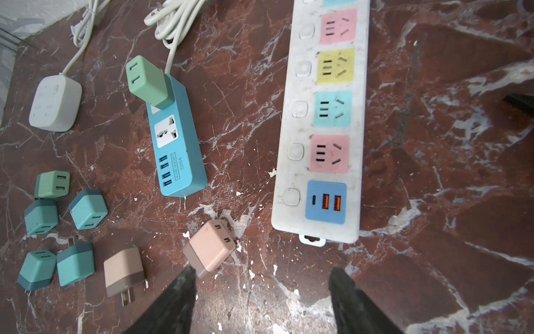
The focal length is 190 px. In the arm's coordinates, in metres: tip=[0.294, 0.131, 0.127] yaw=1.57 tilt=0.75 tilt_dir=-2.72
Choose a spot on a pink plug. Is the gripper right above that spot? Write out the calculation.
Pink plug: pixel (124, 271)
Spot straight below the gripper: (296, 239)
Gap right in the image ≈ -0.216 m
Gap up in the image ≈ -0.042 m
Image right, in the arm's axes = (cos(yaw), sin(yaw)) = (cos(1.57), sin(1.57)) = (0.001, 1.000)
Image up, in the arm's axes = (-sin(yaw), cos(yaw)) = (-1.000, 0.001)
Move = gap right × image right + gap up × image up = -0.216 × (0.001, 1.000) + (-0.042) × (-1.000, 0.001) = (0.042, -0.216) m
Goal = tip + move = (0.294, 0.131) + (0.042, -0.216) = (0.336, -0.085) m
Distance to move = √(0.042² + (-0.216)²) = 0.220 m
Lined up (within 0.02 m)? 0.220 ≥ 0.02, so no
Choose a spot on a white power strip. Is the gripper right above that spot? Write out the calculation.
White power strip: pixel (323, 124)
Spot straight below the gripper: (296, 239)
Gap right in the image ≈ 0.036 m
Gap up in the image ≈ 0.107 m
Image right, in the arm's axes = (cos(yaw), sin(yaw)) = (cos(1.57), sin(1.57)) = (0.001, 1.000)
Image up, in the arm's axes = (-sin(yaw), cos(yaw)) = (-1.000, 0.001)
Move = gap right × image right + gap up × image up = 0.036 × (0.001, 1.000) + 0.107 × (-1.000, 0.001) = (-0.107, 0.036) m
Goal = tip + move = (0.294, 0.131) + (-0.107, 0.036) = (0.187, 0.167) m
Distance to move = √((-0.107)² + 0.036²) = 0.113 m
Lined up (within 0.02 m)? 0.113 ≥ 0.02, so no
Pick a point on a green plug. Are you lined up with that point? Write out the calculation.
Green plug: pixel (147, 80)
Spot straight below the gripper: (296, 239)
Gap right in the image ≈ -0.147 m
Gap up in the image ≈ 0.165 m
Image right, in the arm's axes = (cos(yaw), sin(yaw)) = (cos(1.57), sin(1.57)) = (0.001, 1.000)
Image up, in the arm's axes = (-sin(yaw), cos(yaw)) = (-1.000, 0.001)
Move = gap right × image right + gap up × image up = -0.147 × (0.001, 1.000) + 0.165 × (-1.000, 0.001) = (-0.165, -0.147) m
Goal = tip + move = (0.294, 0.131) + (-0.165, -0.147) = (0.129, -0.016) m
Distance to move = √((-0.165)² + (-0.147)²) = 0.221 m
Lined up (within 0.02 m)? 0.221 ≥ 0.02, so no
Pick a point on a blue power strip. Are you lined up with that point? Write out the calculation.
Blue power strip: pixel (176, 144)
Spot straight below the gripper: (296, 239)
Gap right in the image ≈ -0.142 m
Gap up in the image ≈ 0.107 m
Image right, in the arm's axes = (cos(yaw), sin(yaw)) = (cos(1.57), sin(1.57)) = (0.001, 1.000)
Image up, in the arm's axes = (-sin(yaw), cos(yaw)) = (-1.000, 0.001)
Move = gap right × image right + gap up × image up = -0.142 × (0.001, 1.000) + 0.107 × (-1.000, 0.001) = (-0.107, -0.142) m
Goal = tip + move = (0.294, 0.131) + (-0.107, -0.142) = (0.187, -0.011) m
Distance to move = √((-0.107)² + (-0.142)²) = 0.178 m
Lined up (within 0.02 m)? 0.178 ≥ 0.02, so no
